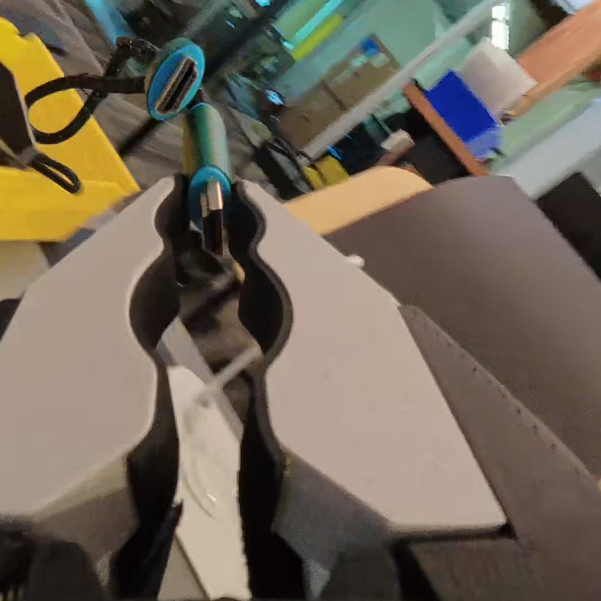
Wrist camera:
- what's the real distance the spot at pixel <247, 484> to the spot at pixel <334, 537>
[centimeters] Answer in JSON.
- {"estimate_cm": 52.2}
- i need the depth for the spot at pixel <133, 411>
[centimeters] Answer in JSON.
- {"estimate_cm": 7.5}
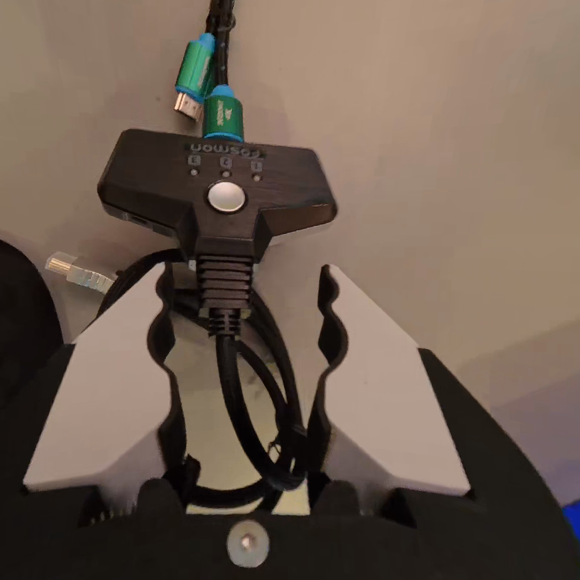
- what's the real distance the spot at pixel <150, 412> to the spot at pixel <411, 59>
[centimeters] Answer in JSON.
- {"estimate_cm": 23.7}
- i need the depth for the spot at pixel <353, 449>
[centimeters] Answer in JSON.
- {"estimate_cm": 6.8}
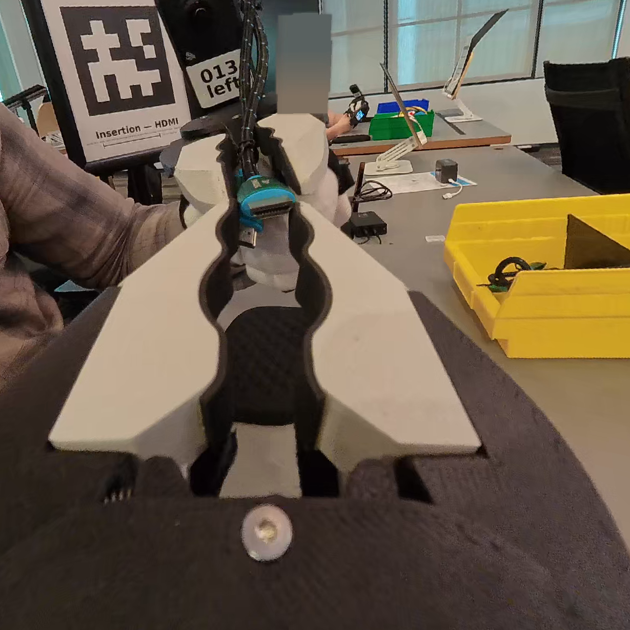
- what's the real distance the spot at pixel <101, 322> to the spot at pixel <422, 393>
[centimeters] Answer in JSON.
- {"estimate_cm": 6.3}
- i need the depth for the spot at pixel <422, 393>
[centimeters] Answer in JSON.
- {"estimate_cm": 7.7}
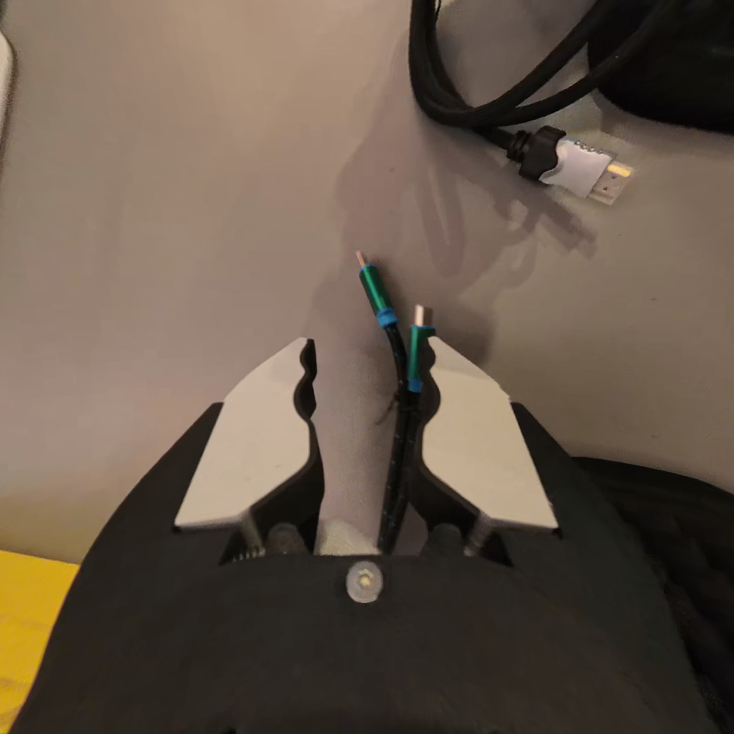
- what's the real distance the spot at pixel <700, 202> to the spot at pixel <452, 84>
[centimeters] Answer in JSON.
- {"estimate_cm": 14.1}
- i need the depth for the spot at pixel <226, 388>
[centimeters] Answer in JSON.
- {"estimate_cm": 19.4}
